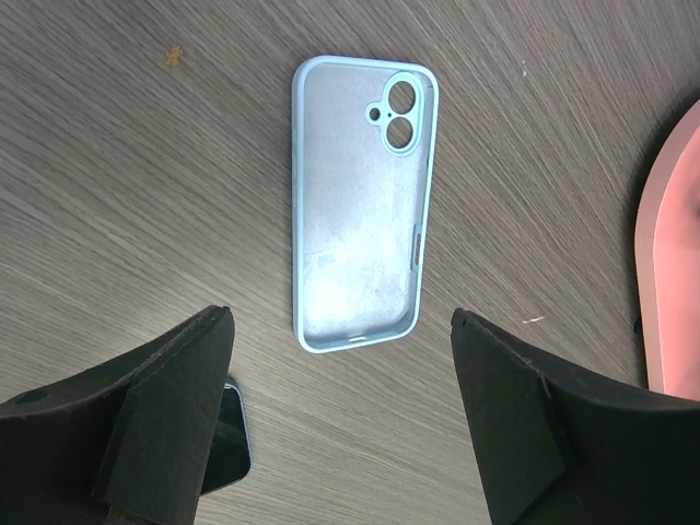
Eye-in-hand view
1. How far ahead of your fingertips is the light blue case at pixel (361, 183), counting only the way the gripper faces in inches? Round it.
4 in.
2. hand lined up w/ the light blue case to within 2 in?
Yes.
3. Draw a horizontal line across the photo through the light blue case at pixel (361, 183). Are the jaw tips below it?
Yes.
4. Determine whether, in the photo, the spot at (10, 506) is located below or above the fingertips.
Below.
